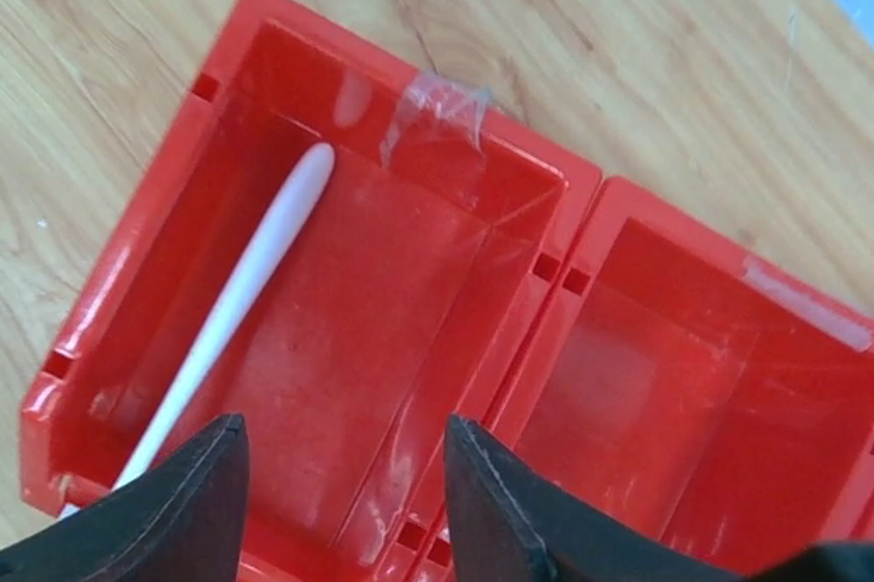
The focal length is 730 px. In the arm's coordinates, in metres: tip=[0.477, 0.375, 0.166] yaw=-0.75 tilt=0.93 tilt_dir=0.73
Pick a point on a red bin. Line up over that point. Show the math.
Red bin: at (348, 335)
Where the gripper would land: (296, 411)
Error right in the image ≈ 0.020 m
Error up in the image ≈ 0.030 m
Image right, in the arm's axes = (cos(yaw), sin(yaw)) = (cos(-0.75), sin(-0.75)) = (0.732, -0.682)
Image up, in the arm's axes = (-sin(yaw), cos(yaw)) = (0.682, 0.732)
Move = error right × image right + error up × image up = 0.020 × (0.732, -0.682) + 0.030 × (0.682, 0.732) = (0.035, 0.008) m
Target = tip + move = (0.477, 0.375) + (0.035, 0.008) = (0.512, 0.383) m
Distance to move = √(0.035² + 0.008²) = 0.036 m
Lined up to begin with (within 0.02 m)? 0.036 ≥ 0.02, so no
